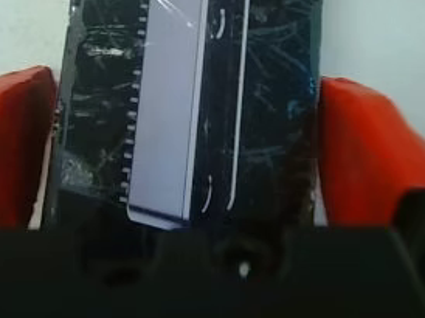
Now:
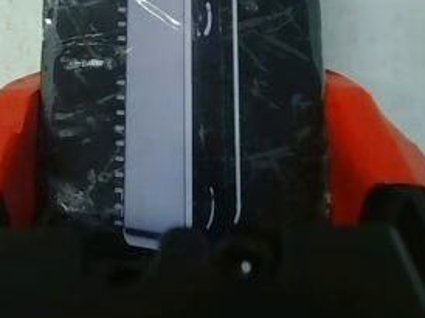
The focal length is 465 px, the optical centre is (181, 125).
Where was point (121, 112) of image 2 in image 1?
moved
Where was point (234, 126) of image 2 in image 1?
moved
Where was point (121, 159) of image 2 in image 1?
moved
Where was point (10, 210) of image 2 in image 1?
on the gripper
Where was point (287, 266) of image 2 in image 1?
on the gripper
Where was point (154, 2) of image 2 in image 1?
moved
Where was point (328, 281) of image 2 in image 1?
on the gripper
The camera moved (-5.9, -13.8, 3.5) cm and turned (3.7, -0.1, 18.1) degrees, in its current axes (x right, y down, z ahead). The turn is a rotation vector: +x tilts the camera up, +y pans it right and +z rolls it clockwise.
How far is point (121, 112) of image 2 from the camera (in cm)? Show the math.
Same point in image 1: it moved, so can't triangulate
Depth by eye ≈ 10.1 cm
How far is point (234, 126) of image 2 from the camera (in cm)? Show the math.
Same point in image 1: it moved, so can't triangulate
Depth by eye ≈ 9.9 cm
